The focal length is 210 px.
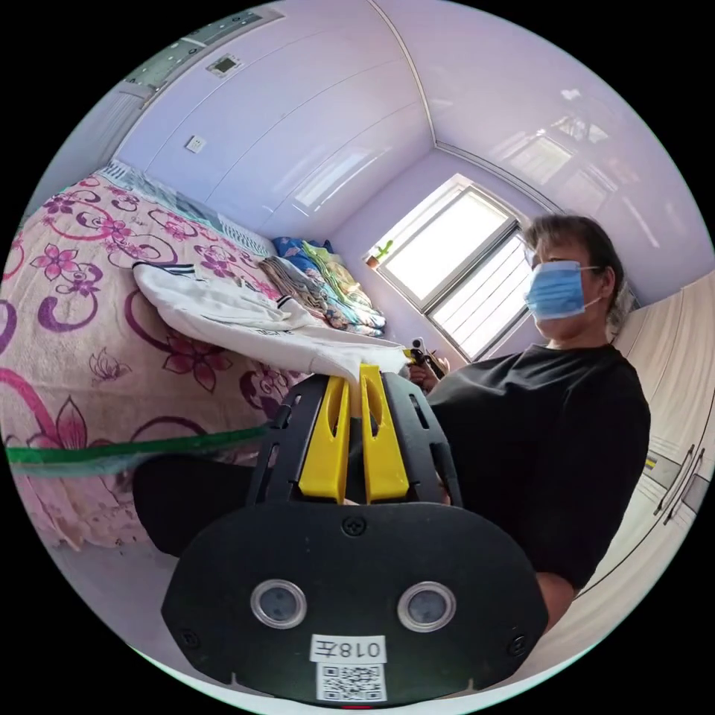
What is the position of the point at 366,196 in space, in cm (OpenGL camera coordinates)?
(7.3, 178.3, -183.1)

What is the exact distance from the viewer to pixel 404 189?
1.744m

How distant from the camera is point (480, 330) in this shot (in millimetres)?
1698

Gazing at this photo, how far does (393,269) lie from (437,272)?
1.374 feet

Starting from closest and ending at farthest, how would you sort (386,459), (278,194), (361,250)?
1. (386,459)
2. (278,194)
3. (361,250)

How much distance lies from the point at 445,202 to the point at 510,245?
792mm

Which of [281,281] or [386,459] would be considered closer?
[386,459]

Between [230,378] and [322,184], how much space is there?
1965 mm

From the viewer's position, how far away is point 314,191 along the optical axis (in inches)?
57.93

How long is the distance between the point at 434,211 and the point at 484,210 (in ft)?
1.697

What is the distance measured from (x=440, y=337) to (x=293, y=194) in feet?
5.786

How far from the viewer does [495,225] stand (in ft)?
4.900

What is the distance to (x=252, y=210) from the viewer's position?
127.7cm

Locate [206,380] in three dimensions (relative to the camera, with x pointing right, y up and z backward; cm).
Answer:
(-26.1, -3.0, -29.9)

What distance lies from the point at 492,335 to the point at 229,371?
195.7 centimetres

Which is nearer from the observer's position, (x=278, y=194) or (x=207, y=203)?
(x=207, y=203)

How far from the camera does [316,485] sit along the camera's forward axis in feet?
0.203

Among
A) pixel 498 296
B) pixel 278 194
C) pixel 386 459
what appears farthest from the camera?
pixel 498 296

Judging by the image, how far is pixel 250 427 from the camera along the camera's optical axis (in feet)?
1.134

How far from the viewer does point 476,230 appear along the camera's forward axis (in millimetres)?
1568

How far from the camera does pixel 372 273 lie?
6.137 ft

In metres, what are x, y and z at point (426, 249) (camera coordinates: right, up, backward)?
(0.629, 1.073, -1.757)

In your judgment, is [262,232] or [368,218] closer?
[262,232]
